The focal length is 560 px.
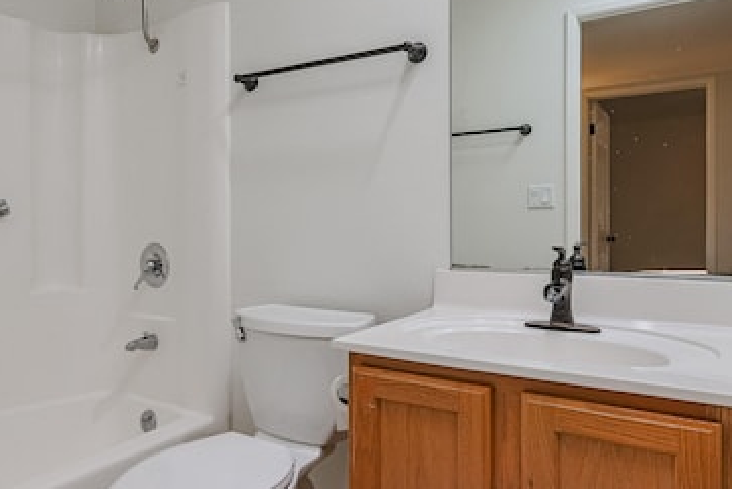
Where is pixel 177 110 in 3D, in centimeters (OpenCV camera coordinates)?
(-70, -50, 196)

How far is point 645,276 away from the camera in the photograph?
1.39 meters

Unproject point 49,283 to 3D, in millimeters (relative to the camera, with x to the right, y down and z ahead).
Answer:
(-1239, 151, 2048)

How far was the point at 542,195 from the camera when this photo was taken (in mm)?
1508

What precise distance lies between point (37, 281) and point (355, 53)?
147 cm

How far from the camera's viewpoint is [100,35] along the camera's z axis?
2168 millimetres

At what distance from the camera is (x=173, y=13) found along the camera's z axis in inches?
79.2

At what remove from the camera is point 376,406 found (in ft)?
3.65

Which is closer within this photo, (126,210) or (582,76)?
(582,76)

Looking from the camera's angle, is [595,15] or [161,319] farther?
[161,319]

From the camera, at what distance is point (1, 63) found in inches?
73.3

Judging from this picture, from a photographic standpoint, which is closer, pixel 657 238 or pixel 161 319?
pixel 657 238

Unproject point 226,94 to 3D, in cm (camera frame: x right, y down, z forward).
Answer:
(-50, -53, 188)

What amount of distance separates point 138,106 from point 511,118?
1.39m

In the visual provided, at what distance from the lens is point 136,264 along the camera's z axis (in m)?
2.10

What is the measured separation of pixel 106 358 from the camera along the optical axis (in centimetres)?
212

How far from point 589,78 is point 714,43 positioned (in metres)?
0.25

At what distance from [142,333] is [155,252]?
1.04 feet

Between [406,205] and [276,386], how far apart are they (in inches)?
24.5

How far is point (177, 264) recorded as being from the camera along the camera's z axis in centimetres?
199

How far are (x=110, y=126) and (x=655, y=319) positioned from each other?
76.8 inches
